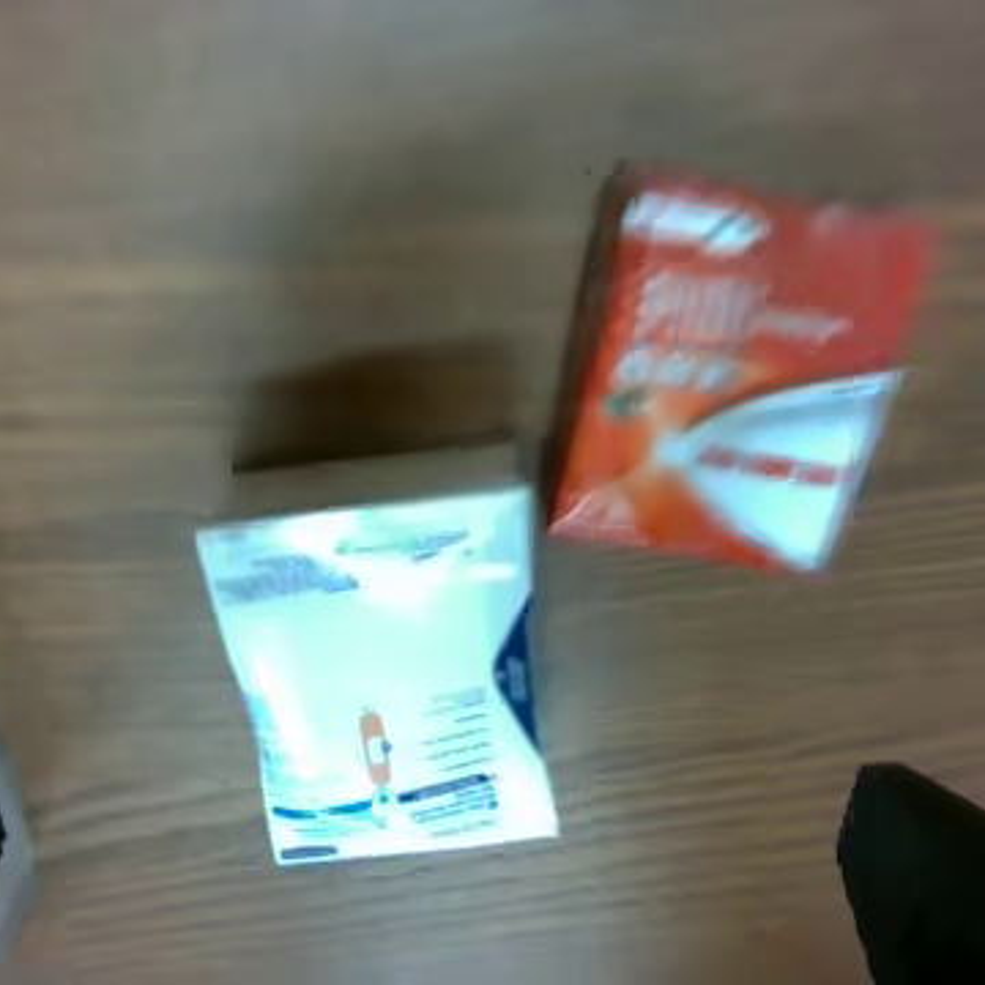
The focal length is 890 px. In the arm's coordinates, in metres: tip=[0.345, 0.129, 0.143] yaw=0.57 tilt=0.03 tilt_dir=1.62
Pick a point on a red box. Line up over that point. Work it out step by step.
Red box: at (753, 288)
Where the gripper would land: (403, 394)
Gap right in the picture ≈ 0.077 m
Gap up in the picture ≈ 0.034 m
Picture right, in the arm's axes = (cos(yaw), sin(yaw)) = (cos(0.57), sin(0.57)) = (0.842, 0.540)
Picture up, in the arm's axes = (-sin(yaw), cos(yaw)) = (-0.540, 0.842)
Move = gap right * picture right + gap up * picture up = 0.077 * (0.842, 0.540) + 0.034 * (-0.540, 0.842) = (0.046, 0.070) m
Target = tip + move = (0.345, 0.129) + (0.046, 0.070) = (0.391, 0.199) m
Distance to move = sqrt(0.046^2 + 0.070^2) = 0.084 m
Lined up to begin with (within 0.02 m)? 0.084 >= 0.02, so no
